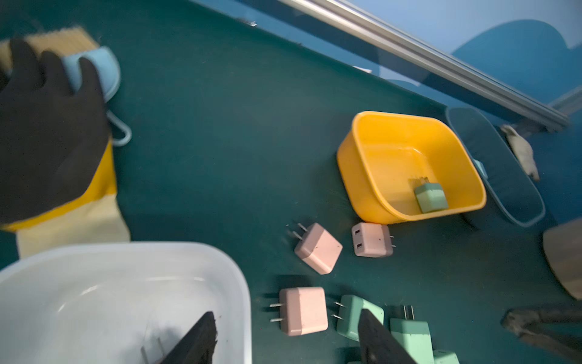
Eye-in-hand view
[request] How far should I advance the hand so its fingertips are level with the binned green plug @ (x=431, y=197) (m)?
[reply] Around 0.229 metres forward.
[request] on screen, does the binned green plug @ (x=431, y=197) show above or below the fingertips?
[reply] In the shot, the binned green plug @ (x=431, y=197) is above the fingertips.
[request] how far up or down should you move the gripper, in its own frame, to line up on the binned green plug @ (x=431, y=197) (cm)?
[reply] Move the gripper 6.6 centimetres down.
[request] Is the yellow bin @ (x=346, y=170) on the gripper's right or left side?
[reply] right
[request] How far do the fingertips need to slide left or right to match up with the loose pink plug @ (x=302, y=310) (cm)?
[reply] Approximately 1.5 centimetres right.
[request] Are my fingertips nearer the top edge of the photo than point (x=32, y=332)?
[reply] Yes.
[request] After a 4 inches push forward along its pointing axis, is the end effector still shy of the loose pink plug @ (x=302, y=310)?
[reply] no
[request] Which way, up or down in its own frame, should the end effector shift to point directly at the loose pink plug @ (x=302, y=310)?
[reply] It's down.
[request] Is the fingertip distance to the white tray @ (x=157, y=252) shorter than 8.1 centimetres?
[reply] no
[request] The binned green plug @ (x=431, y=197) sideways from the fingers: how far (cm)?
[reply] Just about 23.3 centimetres right.
